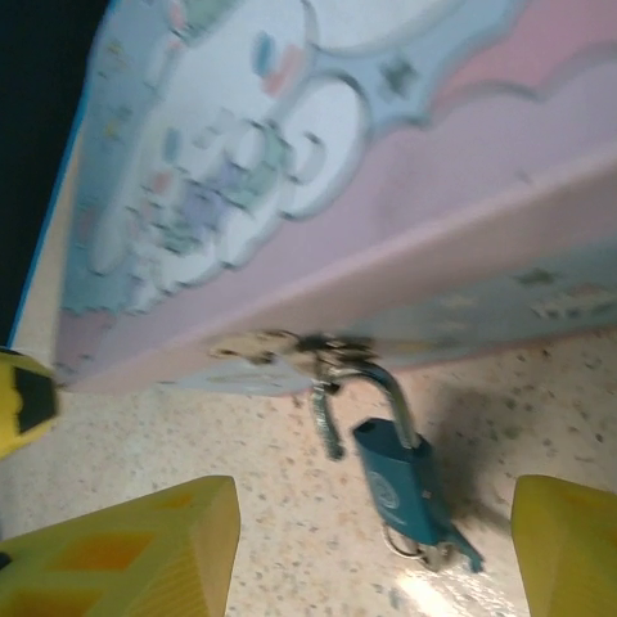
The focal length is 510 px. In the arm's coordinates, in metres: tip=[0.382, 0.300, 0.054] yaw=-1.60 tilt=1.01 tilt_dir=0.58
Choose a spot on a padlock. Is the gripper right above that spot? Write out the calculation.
Padlock: at (397, 489)
Going straight down, the gripper lands at: (492, 492)
Error right in the image ≈ -0.013 m
Error up in the image ≈ 0.002 m
Image right, in the arm's axes = (cos(yaw), sin(yaw)) = (cos(-1.60), sin(-1.60)) = (-0.029, -1.000)
Image up, in the arm's axes = (-sin(yaw), cos(yaw)) = (1.000, -0.029)
Move = error right * image right + error up * image up = -0.013 * (-0.029, -1.000) + 0.002 * (1.000, -0.029) = (0.002, 0.013) m
Goal = tip + move = (0.382, 0.300) + (0.002, 0.013) = (0.384, 0.313) m
Distance to move = sqrt(0.002^2 + 0.013^2) = 0.013 m
Lined up (within 0.02 m)? 0.013 < 0.02, so yes
